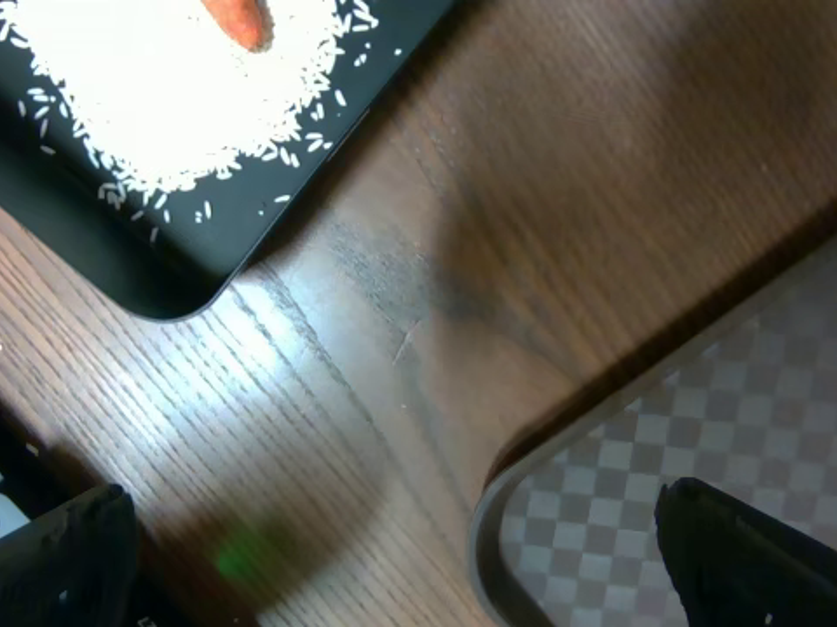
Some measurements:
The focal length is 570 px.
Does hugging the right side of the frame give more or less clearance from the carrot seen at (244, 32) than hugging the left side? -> more
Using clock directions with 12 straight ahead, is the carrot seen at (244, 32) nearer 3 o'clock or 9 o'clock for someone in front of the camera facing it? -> 3 o'clock
